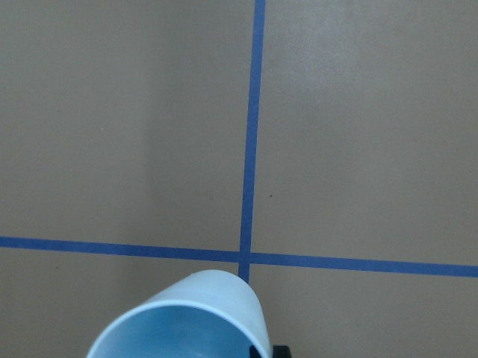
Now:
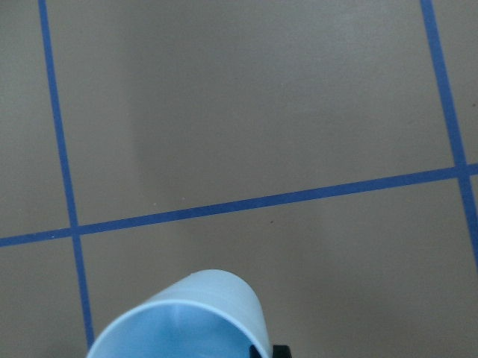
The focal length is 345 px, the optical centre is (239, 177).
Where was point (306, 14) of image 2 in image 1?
[139, 64]
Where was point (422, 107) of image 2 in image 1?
[224, 186]
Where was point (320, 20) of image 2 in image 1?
[150, 74]
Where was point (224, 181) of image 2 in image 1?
[20, 214]
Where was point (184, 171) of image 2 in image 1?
out of view
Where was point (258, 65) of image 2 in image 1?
[81, 103]
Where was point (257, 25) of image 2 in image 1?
[89, 61]
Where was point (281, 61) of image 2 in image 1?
[104, 105]
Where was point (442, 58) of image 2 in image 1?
[253, 143]
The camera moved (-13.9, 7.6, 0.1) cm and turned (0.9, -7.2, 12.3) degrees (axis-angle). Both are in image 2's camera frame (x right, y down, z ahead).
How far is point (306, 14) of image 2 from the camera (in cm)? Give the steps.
Same point in image 1: (139, 64)
Lens distortion: small
Without the rotation = (139, 64) rotated by (-0.9, 7.2, -12.3) degrees = (164, 92)
Parallax in x = 164 - 306 = -142 px
Pixels from centre = 164 - 239 = -75 px
Depth = (focal length · move right - pixels from centre · move ahead) / parallax = (345 · (-13.9) - (-75) · 0.1) / (-142) = (-4795.5 - (-7.5)) / (-142) = -4788 / (-142) = 33.7 cm
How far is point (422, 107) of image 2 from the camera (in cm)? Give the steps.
Same point in image 1: (224, 186)
Lens distortion: small
Without the rotation = (224, 186) rotated by (-0.9, 7.2, -12.3) degrees = (270, 190)
Parallax in x = 270 - 422 = -152 px
Pixels from centre = 270 - 239 = 31 px
Depth = (focal length · move right - pixels from centre · move ahead) / parallax = (345 · (-13.9) - 31 · 0.1) / (-152) = (-4795.5 - 3.1) / (-152) = -4798.6 / (-152) = 31.6 cm
